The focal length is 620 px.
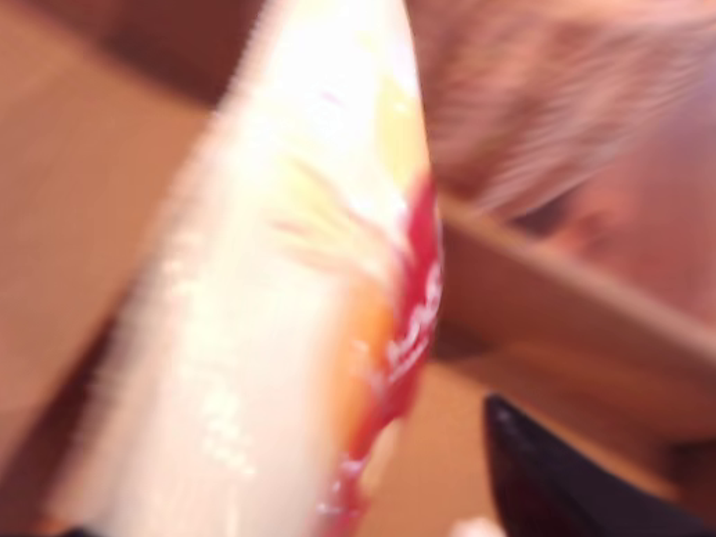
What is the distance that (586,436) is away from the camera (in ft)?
0.785

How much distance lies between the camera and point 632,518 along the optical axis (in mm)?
82

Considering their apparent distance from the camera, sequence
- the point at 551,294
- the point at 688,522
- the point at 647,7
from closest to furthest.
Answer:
the point at 688,522 < the point at 647,7 < the point at 551,294

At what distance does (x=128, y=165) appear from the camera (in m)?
0.237

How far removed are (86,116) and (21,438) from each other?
0.120 meters

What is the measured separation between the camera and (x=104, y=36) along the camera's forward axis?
25.7 cm

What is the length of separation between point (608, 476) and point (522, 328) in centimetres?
13.7

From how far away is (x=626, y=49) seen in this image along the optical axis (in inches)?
6.22

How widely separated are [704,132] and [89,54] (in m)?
0.293

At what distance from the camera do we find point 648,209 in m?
0.293

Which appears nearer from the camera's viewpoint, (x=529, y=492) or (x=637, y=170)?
(x=529, y=492)

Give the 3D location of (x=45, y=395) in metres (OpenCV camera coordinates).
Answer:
(-0.098, 0.040, 0.197)

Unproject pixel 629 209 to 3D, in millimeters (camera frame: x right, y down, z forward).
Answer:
(125, -27, 290)

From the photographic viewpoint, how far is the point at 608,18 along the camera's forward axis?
0.152 metres

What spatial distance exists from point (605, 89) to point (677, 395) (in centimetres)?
12.2

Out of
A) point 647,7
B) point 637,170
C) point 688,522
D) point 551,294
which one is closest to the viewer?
point 688,522

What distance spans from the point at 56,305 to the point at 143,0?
13.3cm

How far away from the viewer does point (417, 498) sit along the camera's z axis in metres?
0.213

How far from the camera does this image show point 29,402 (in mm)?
195

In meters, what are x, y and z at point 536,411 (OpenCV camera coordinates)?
(0.068, 0.055, 0.238)

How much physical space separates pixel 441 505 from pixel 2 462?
13.9 centimetres

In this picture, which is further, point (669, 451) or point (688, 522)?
point (669, 451)

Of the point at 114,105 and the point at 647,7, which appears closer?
the point at 647,7
